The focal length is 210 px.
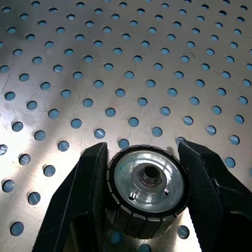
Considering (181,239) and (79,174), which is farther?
(181,239)

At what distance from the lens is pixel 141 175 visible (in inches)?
3.24

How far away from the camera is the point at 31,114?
0.405 feet

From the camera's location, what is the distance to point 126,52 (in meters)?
0.151

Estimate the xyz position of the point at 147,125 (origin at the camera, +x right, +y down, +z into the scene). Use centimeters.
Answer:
(1.3, 0.0, 12.9)

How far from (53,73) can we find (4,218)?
0.091 meters

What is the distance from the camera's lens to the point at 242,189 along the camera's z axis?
0.065 meters

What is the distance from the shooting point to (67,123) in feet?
0.406

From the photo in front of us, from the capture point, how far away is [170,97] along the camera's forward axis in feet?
0.457

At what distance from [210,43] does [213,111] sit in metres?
0.060

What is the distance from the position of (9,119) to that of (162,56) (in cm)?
11.3

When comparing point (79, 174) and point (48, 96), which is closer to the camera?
point (79, 174)

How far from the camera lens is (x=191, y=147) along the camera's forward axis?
0.089 m

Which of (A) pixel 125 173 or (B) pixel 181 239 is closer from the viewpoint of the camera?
(A) pixel 125 173

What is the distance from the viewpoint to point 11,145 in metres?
0.115

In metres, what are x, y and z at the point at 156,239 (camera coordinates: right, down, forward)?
(0.015, 0.058, 0.105)

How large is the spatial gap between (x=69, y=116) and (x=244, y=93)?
121 mm
